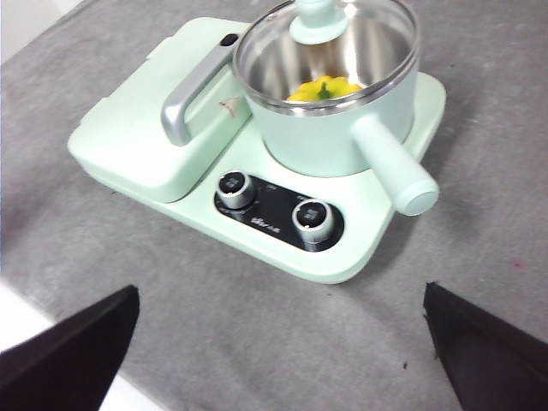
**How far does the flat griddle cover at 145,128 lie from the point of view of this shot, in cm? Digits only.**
40.9

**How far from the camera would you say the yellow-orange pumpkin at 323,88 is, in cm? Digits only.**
34.8

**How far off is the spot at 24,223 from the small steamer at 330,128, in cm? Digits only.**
42.6

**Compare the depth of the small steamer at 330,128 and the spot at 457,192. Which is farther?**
spot at 457,192

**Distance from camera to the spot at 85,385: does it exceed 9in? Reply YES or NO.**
NO.

